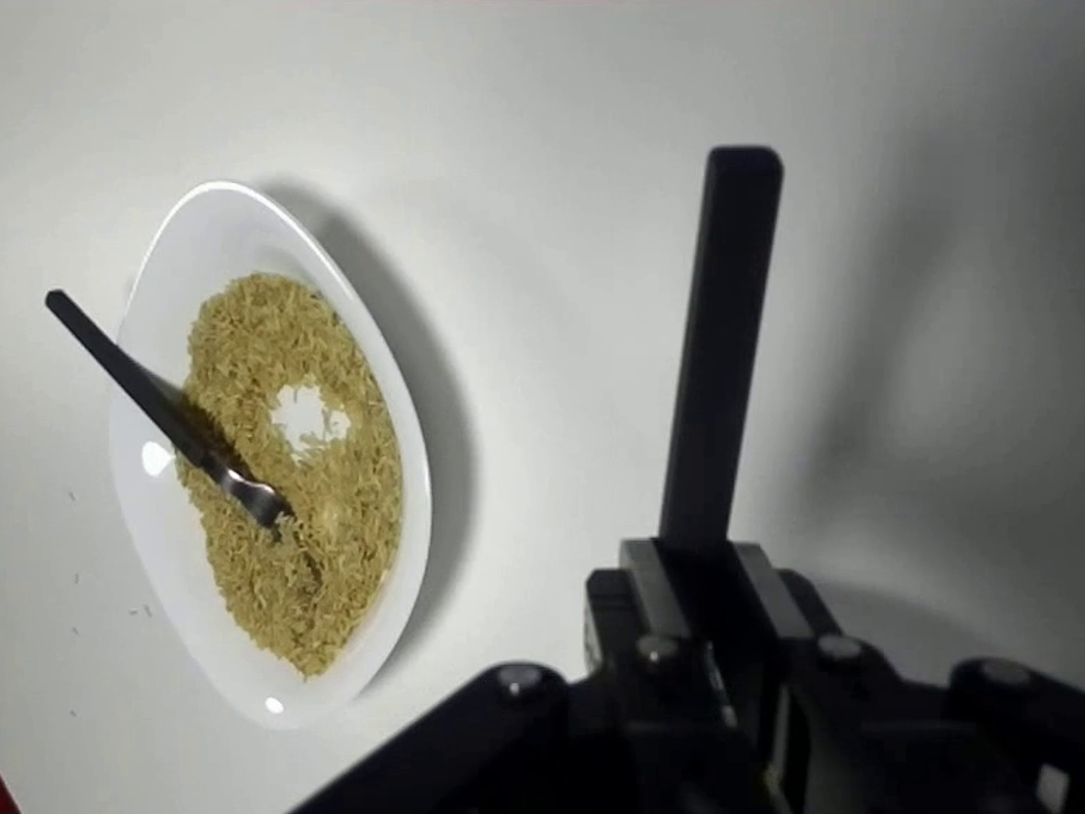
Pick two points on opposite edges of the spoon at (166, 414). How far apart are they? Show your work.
Actual span ≈ 15.5 cm
Endpoints: (45, 301), (276, 517)
Apparent span = sqrt((276 - 45)^2 + (517 - 301)^2) = 316 px
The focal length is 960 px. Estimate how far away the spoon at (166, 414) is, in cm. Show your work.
Depth = focal length * actual span / apparent span = 960 * 15.5 / 316 = 47.1 cm
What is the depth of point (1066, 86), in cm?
22.0
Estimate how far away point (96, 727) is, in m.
0.636
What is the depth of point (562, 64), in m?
0.309
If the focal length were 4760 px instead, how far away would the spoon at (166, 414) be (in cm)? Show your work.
Depth = focal length * actual span / apparent span = 4760 * 15.5 / 316 = 233.5 cm
